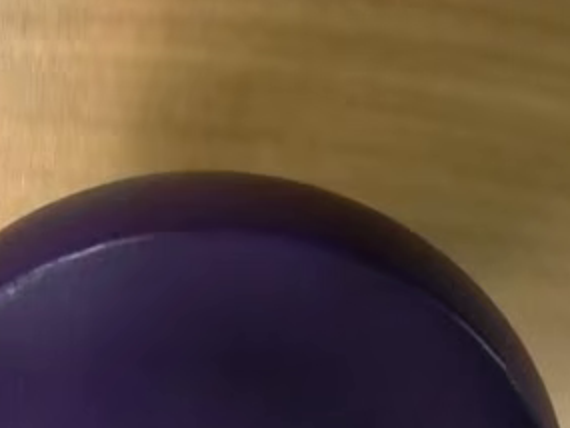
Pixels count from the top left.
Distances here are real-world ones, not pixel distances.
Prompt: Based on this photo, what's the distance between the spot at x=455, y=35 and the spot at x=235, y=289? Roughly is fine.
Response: Roughly 9 centimeters in a straight line.

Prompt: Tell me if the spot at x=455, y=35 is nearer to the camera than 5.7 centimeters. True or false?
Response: False

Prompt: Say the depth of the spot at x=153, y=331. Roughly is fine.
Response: Roughly 7 centimeters from the viewpoint.

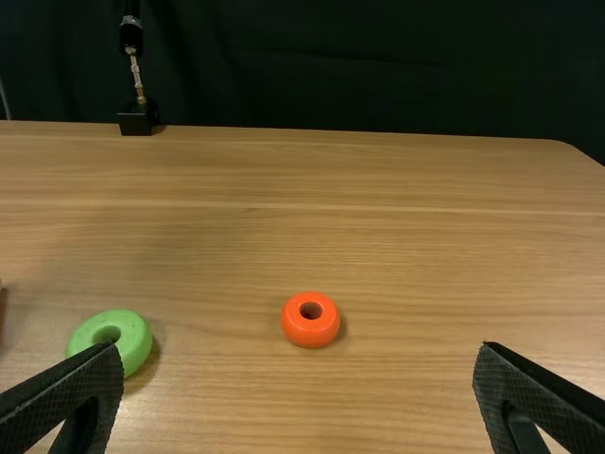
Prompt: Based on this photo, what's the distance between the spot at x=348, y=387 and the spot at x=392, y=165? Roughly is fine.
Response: Roughly 35 centimeters in a straight line.

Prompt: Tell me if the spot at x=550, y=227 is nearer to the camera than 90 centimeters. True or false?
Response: True

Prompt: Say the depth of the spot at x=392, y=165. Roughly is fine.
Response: Roughly 52 centimeters from the viewpoint.

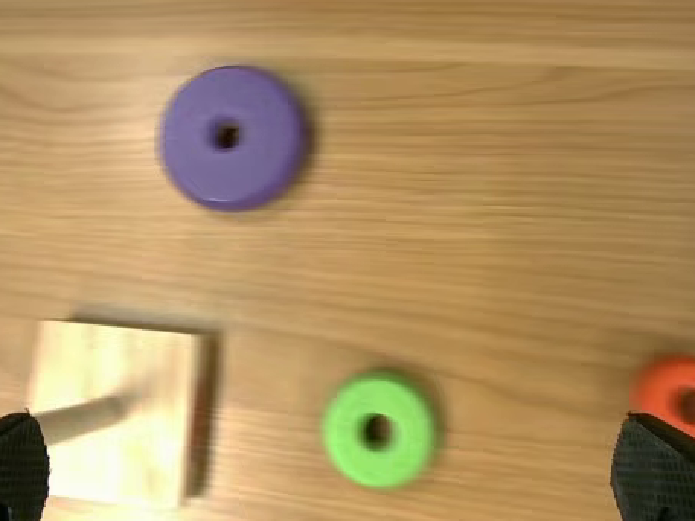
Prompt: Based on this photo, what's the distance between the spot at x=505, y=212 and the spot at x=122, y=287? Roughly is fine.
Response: Roughly 20 centimeters in a straight line.

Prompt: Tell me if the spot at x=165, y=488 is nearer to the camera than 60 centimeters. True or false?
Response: True

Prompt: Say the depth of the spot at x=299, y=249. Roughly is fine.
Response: Roughly 31 centimeters from the viewpoint.

